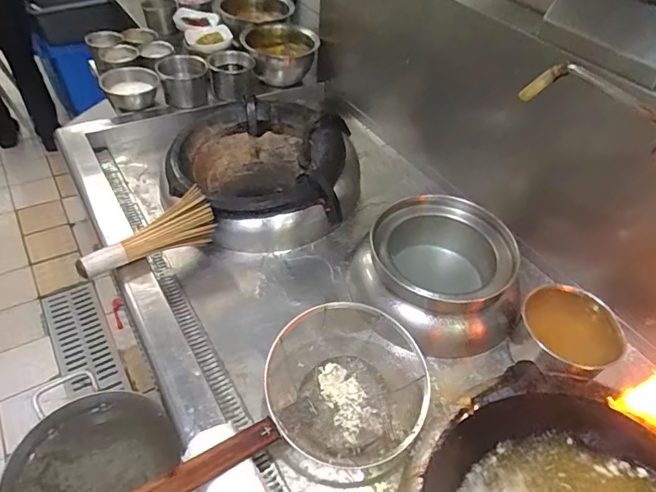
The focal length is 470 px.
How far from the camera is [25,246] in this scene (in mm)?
2036

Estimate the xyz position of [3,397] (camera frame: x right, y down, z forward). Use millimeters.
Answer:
(-1093, 511, 1593)

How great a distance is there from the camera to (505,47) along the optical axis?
157.9 centimetres

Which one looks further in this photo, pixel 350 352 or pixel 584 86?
pixel 584 86

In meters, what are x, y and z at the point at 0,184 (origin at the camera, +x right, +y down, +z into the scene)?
(-1.639, -0.307, 2.366)

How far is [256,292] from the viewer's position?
3.559ft

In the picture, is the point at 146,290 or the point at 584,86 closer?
the point at 146,290

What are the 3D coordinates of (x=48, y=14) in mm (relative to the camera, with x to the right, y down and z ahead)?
(-1183, -979, 2002)

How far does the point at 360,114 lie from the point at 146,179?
0.83 m

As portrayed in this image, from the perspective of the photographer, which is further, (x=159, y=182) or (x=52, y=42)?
(x=52, y=42)

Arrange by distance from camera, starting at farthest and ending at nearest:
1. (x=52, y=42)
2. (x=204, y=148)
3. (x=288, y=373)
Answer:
(x=52, y=42) → (x=204, y=148) → (x=288, y=373)

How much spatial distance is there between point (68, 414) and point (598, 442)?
3.168 feet

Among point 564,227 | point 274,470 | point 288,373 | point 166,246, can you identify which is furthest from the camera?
point 564,227

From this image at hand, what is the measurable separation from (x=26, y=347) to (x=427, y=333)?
1.49m

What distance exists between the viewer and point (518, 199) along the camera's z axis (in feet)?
4.27

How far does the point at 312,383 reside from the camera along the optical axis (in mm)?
913

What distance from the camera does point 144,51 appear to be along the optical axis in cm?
158.0

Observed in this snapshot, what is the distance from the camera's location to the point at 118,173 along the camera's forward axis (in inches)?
52.85

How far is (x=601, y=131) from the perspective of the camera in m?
1.39

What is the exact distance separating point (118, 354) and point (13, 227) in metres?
0.88

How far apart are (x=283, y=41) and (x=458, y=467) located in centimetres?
147.1

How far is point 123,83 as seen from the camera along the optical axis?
4.921 feet

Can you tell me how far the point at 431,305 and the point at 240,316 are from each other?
41.2 cm
